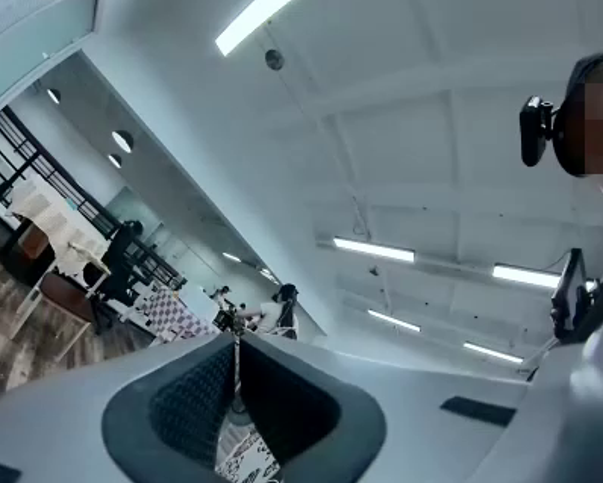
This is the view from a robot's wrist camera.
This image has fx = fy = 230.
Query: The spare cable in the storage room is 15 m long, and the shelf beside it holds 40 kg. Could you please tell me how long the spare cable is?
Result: 15 m
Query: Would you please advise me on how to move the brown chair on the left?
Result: Lift it by its frame with a steady grip rather than dragging it across the floor.
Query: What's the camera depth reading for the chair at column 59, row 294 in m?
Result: 0.90m
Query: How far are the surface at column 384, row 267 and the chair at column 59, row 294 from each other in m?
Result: 5.20m
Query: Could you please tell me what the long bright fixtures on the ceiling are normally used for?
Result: They are used to light up the room.
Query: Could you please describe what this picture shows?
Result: It is a tilted view of a bright indoor workspace with a high white ceiling, long lights, tables, chairs and a few people, with a dark gripper in the foreground.
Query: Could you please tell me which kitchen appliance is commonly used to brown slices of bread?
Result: A toaster
